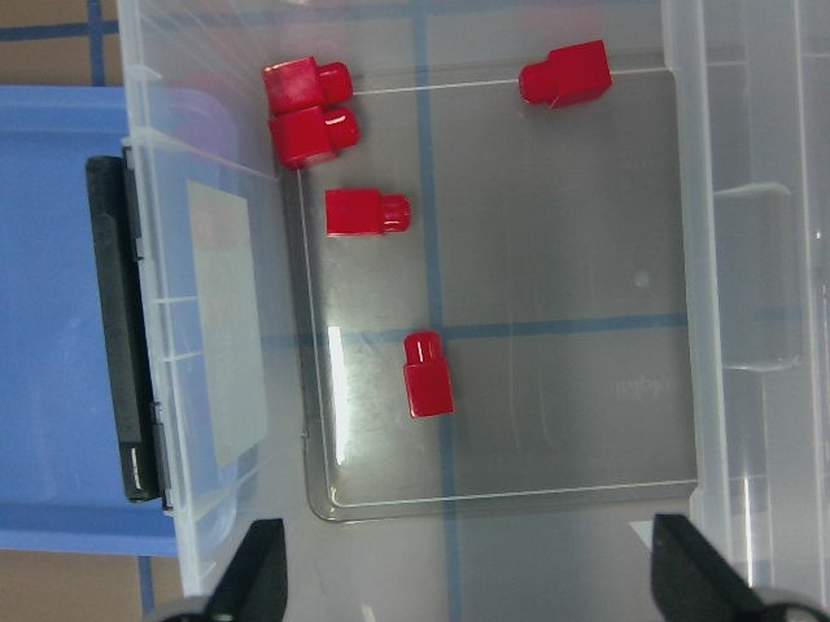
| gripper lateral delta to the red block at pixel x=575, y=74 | 3.5 in to the right |
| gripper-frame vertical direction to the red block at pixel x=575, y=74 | up |
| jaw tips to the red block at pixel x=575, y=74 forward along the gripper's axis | 10.4 in |
